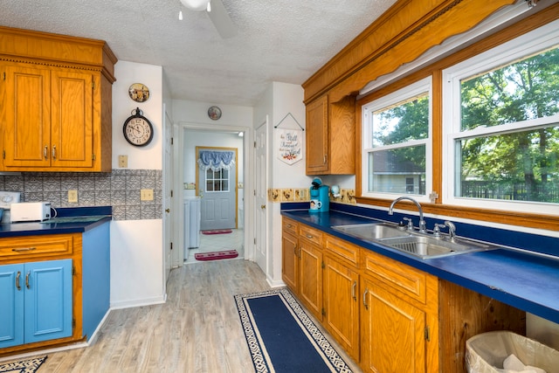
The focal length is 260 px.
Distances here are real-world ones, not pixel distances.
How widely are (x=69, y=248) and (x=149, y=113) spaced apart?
1416 millimetres

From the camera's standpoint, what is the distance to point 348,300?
1.77m

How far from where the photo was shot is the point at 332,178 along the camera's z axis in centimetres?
317

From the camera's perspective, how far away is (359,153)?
2.69m

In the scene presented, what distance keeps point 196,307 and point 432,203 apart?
231 cm

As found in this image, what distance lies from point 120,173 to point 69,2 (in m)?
1.38

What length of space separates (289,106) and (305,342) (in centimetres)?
244

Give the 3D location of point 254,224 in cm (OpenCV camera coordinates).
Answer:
(-38, 58, 398)

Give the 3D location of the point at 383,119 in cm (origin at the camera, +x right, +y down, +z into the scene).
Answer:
(97, -63, 245)

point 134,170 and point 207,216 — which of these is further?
point 207,216

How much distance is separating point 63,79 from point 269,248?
2.55 m

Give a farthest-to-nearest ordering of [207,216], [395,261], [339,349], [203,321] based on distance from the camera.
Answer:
1. [207,216]
2. [203,321]
3. [339,349]
4. [395,261]

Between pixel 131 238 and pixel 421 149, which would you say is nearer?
pixel 421 149

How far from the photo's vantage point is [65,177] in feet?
7.92

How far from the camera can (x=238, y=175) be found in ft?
22.9

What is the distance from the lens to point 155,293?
269 cm

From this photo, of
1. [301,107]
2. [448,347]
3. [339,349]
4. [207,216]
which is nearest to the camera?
[448,347]

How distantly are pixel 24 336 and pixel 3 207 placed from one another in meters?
1.03

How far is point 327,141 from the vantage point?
2734 millimetres

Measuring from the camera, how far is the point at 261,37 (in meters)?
2.12

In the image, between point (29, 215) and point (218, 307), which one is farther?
point (218, 307)

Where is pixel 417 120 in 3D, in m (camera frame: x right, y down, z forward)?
(1.09, -0.52, 2.08)

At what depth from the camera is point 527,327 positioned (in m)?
1.36
